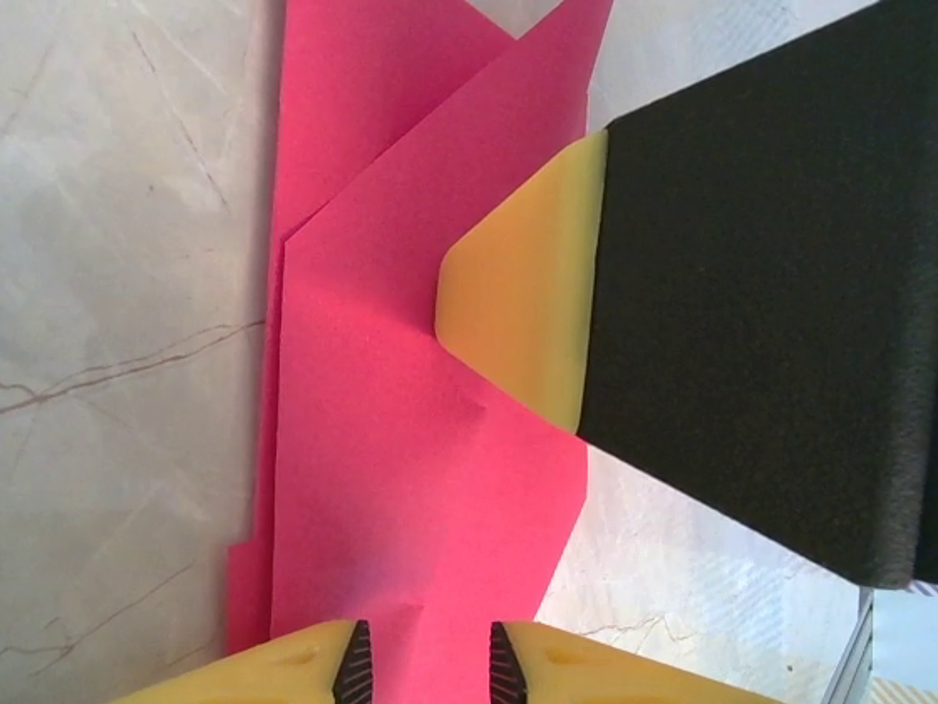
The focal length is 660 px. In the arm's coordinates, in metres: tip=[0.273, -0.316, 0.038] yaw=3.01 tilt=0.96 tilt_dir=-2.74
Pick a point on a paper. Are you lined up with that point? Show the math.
Paper: pixel (421, 502)
Where the gripper would land, going straight down: (341, 625)
Gap right in the image ~ 0.017 m
Gap up in the image ~ 0.017 m
Image right, in the arm's axes = (cos(yaw), sin(yaw)) = (cos(3.01), sin(3.01)) = (-0.991, 0.131)
Image up, in the arm's axes = (-sin(yaw), cos(yaw)) = (-0.131, -0.991)
Move = gap right * image right + gap up * image up = 0.017 * (-0.991, 0.131) + 0.017 * (-0.131, -0.991) = (-0.019, -0.015) m
New position = tip + move = (0.273, -0.316) + (-0.019, -0.015) = (0.254, -0.331) m
Length of the move = sqrt((-0.019)**2 + (-0.015)**2) = 0.024 m
Lined up (within 0.02 m)? 0.024 >= 0.02, so no
